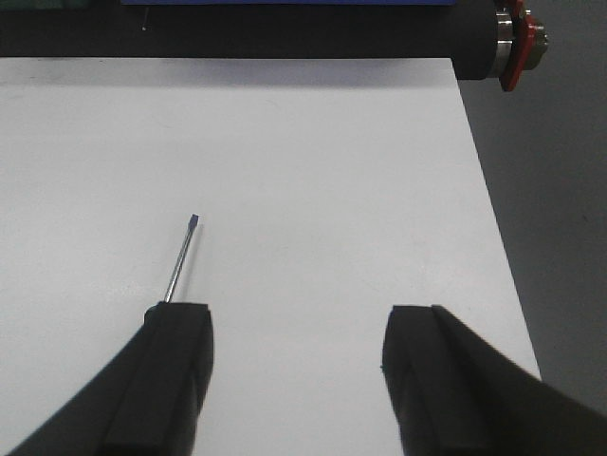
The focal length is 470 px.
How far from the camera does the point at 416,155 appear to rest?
50.6 cm

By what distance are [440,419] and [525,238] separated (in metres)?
1.426

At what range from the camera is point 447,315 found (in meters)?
0.107

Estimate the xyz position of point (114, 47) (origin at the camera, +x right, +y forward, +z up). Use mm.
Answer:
(-250, 631, 219)

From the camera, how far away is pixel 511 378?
0.080 meters

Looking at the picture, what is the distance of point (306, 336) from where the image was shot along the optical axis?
378 millimetres

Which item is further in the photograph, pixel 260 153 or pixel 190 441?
pixel 260 153

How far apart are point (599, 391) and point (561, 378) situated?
0.278ft

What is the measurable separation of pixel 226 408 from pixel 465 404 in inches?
11.71

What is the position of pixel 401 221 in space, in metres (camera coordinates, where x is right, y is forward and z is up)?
(0.095, 0.449, -0.009)

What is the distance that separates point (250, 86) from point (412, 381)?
538 mm

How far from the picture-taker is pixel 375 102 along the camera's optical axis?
56.2cm

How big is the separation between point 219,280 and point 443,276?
0.195m

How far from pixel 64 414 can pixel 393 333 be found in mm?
64

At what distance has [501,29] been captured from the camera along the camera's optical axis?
61.1 centimetres

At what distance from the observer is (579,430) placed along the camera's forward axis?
0.067 metres

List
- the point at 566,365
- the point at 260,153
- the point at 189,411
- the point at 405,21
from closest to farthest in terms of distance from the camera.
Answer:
the point at 189,411, the point at 260,153, the point at 405,21, the point at 566,365

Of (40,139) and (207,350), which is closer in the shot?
(207,350)

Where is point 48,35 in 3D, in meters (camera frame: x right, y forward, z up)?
(-0.338, 0.633, 0.236)

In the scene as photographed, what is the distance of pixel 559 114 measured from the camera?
1692mm

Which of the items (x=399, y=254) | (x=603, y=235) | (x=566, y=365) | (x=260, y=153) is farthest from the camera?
(x=603, y=235)

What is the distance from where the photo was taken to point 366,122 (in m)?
0.540

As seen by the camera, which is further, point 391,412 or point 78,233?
point 78,233
